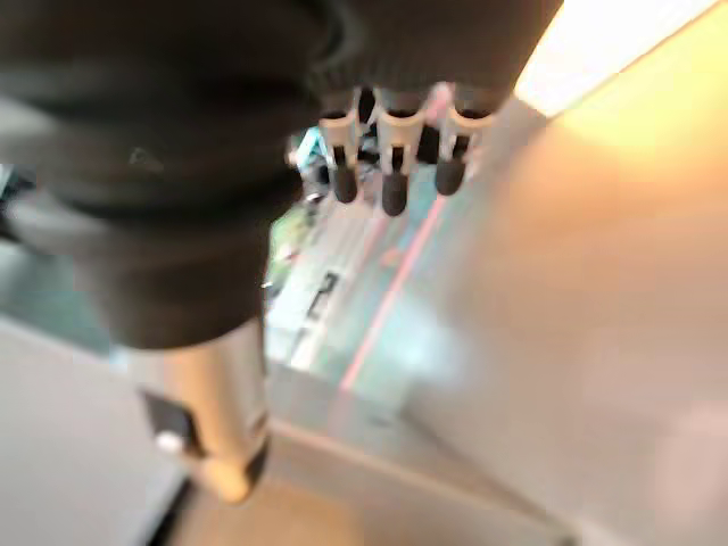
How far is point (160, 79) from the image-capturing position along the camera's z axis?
4.4cm

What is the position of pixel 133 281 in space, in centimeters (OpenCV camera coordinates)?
(-3.8, -0.2, 6.5)

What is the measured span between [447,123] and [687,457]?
24.3cm

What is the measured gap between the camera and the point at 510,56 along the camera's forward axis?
2.71 inches

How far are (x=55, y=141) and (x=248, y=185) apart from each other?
0.026 meters

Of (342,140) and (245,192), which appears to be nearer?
(245,192)

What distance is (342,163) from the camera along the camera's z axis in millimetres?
165

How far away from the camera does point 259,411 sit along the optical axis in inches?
4.13

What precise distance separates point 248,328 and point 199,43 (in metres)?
0.057

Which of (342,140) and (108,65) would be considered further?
(342,140)

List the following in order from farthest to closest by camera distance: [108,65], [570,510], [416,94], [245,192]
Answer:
[570,510] → [416,94] → [245,192] → [108,65]

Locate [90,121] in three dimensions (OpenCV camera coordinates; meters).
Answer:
(-0.032, -0.021, 0.045)

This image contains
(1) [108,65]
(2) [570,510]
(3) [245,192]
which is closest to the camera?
(1) [108,65]

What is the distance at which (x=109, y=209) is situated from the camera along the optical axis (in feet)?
0.182

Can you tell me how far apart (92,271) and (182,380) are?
0.109 ft

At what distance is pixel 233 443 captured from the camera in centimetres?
10.1

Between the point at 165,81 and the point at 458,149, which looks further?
the point at 458,149

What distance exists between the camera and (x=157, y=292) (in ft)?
0.223

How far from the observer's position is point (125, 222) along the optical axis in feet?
0.185

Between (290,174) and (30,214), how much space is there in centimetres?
4.1

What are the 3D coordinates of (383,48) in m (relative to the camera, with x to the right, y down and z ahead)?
(0.006, -0.041, 0.061)

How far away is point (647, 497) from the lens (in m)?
0.220
